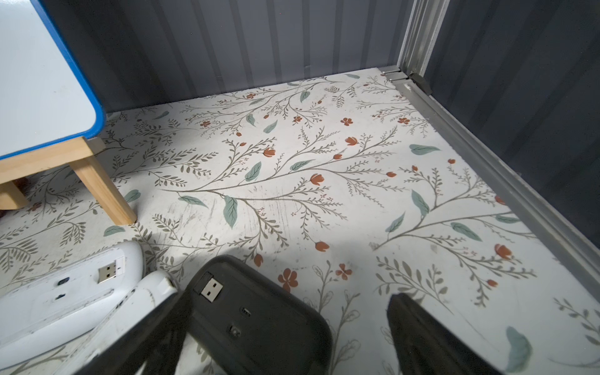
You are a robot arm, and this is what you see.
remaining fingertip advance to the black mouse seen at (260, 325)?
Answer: 2.0 cm forward.
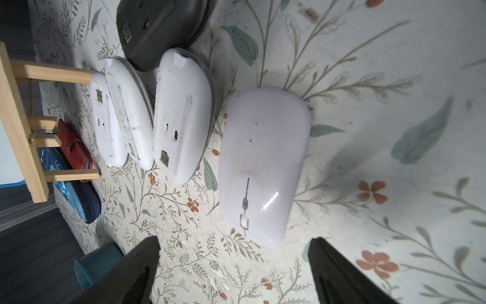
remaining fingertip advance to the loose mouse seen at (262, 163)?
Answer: 2.9 cm forward.
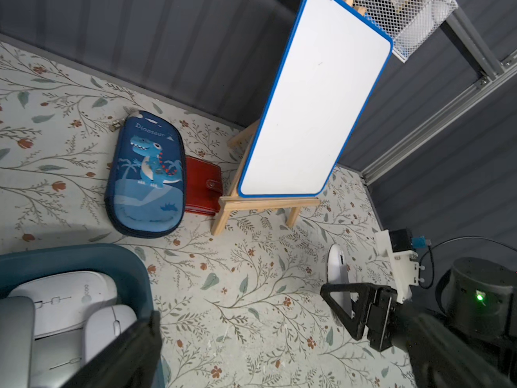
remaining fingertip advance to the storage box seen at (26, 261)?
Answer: 13.8 cm forward.
